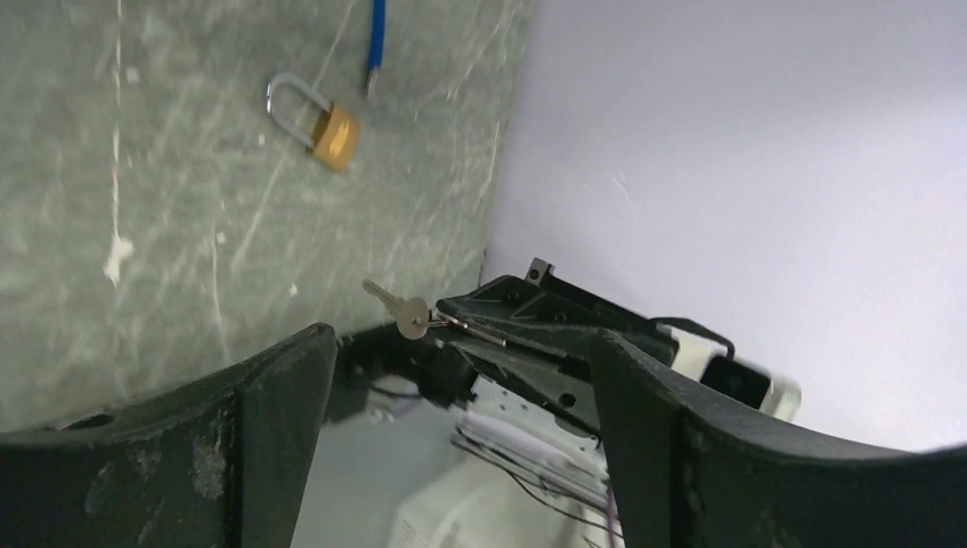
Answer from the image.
Reading the image from its top edge downward, does the brass padlock at pixel (333,137) come after the small key at pixel (407,311)?
Answer: no
Is the brass padlock at pixel (333,137) farther from the left or right edge of the photo?
Answer: right
Which border of the frame, right or left, lies nearest the brass padlock at pixel (333,137)?
Answer: left
